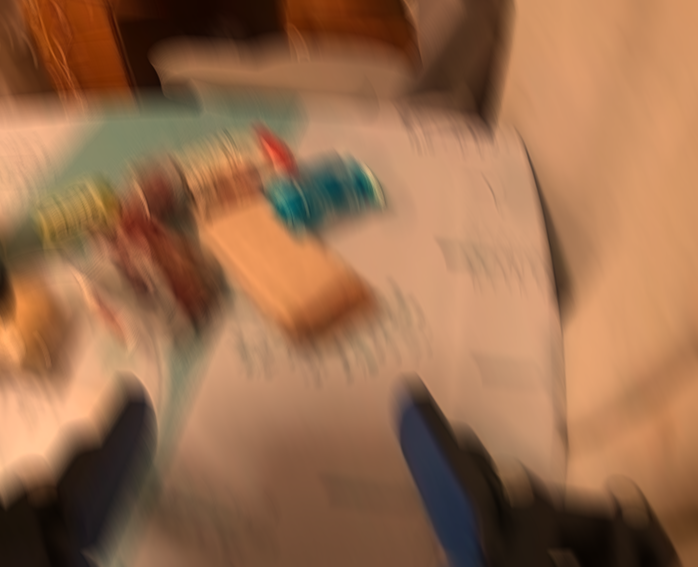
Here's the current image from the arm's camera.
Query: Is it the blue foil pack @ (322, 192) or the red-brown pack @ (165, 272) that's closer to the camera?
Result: The red-brown pack
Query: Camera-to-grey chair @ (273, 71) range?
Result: ~0.405 m
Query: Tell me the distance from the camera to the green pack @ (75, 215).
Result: ~0.282 m
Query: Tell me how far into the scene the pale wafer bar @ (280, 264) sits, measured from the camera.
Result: ~0.270 m
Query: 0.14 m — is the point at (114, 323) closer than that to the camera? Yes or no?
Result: No
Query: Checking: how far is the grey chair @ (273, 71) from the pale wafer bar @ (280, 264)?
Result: ~0.246 m
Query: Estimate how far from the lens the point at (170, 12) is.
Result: ~1.175 m
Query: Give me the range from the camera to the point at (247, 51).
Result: ~1.367 m
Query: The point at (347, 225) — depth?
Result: ~0.309 m
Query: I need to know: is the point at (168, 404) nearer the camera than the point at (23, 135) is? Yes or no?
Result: Yes
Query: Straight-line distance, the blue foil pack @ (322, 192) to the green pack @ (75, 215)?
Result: ~0.188 m
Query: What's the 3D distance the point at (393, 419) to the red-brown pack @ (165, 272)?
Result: ~0.155 m
